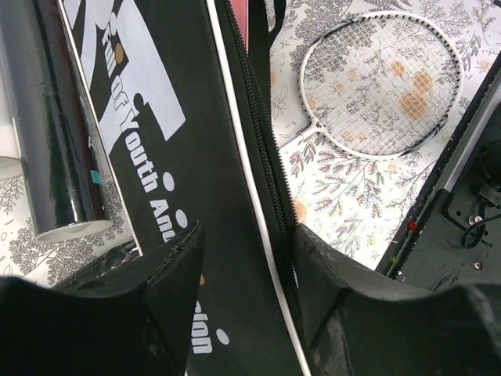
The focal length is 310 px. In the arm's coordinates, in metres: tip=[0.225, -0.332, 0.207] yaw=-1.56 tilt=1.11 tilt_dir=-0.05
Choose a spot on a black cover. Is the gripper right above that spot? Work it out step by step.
Black cover: at (239, 334)
Where the gripper would land: (247, 230)
Error right in the image ~ -0.001 m
Error up in the image ~ -0.055 m
Image right, in the arm's axes = (cos(yaw), sin(yaw)) = (cos(-1.56), sin(-1.56)) = (0.011, -1.000)
Image up, in the arm's axes = (-sin(yaw), cos(yaw)) = (1.000, 0.011)
Move = error right * image right + error up * image up = -0.001 * (0.011, -1.000) + (-0.055) * (1.000, 0.011) = (-0.055, 0.000) m
Goal = tip + move = (0.225, -0.332) + (-0.055, 0.000) = (0.170, -0.332) m
Length of the move = sqrt((-0.055)**2 + 0.000**2) = 0.055 m
Lined up (within 0.02 m)? 0.055 >= 0.02, so no
